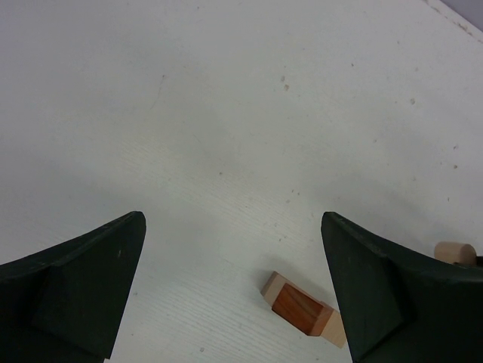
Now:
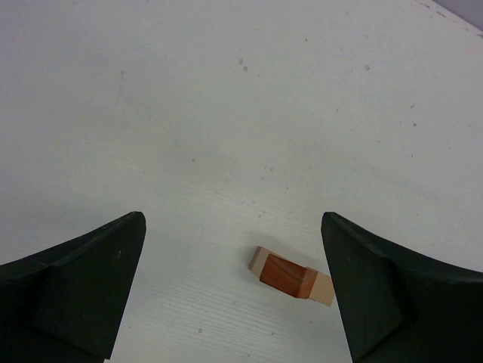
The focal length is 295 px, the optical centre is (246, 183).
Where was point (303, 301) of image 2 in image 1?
[315, 339]
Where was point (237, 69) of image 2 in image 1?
[278, 86]
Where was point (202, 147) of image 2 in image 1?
[231, 162]
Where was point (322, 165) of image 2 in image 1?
[352, 197]
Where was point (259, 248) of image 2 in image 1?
[274, 273]
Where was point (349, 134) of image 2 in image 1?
[384, 167]
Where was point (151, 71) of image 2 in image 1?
[192, 78]
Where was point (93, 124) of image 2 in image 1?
[127, 124]
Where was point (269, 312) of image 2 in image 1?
[275, 342]
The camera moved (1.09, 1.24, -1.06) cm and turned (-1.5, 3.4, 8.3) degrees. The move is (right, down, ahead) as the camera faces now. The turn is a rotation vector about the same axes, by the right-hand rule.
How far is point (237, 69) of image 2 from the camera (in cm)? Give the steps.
In image 1: (278, 86)
Lens distortion: small
Without the rotation = (278, 86) rotated by (1.5, -3.4, -8.3) degrees = (246, 75)
Shift in x = 246 − 237 = 9 px, too small to triangulate
Depth ≈ 36.5 cm
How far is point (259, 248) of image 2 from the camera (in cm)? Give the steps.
In image 1: (274, 273)
Lens distortion: small
Without the rotation = (274, 273) rotated by (1.5, -3.4, -8.3) degrees = (268, 261)
Shift in y = 261 − 248 = 13 px
Pixels from centre = 261 − 183 = 78 px
Depth = (focal length × move down − pixels from centre × move ahead) / shift = (295 × 1.24 − 78 × (-1.06)) / 13 = (365.8 − (-82.68)) / 13 = 448.48 / 13 = 34.5 cm
